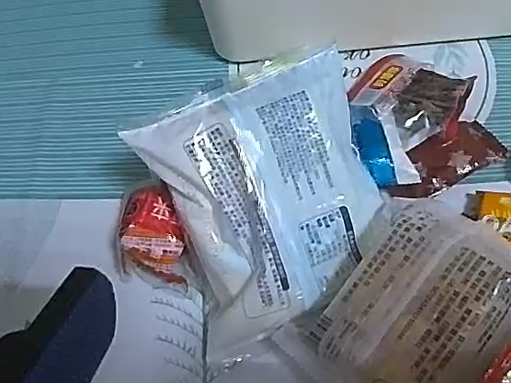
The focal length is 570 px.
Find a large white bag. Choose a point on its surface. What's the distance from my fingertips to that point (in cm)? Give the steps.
Where the fingertips would meet: at (315, 268), depth ~ 13.1 cm
Large white bag: at (267, 180), depth ~ 29.3 cm
Ahead = object depth - fingertip depth = 29.3 - 13.1 = 16.2 cm
Right of the fingertips ~ -2.5 cm
Down from the fingertips ~ -0.4 cm
Distance = sqrt(ahead**2 + right**2 + down**2) = sqrt(16.2**2 + (-2.5)**2 + (-0.4)**2) = 16.4 cm
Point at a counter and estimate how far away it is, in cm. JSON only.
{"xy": [28, 70], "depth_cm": 43.0}
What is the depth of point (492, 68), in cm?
42.8
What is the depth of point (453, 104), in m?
0.362
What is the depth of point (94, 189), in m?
0.364
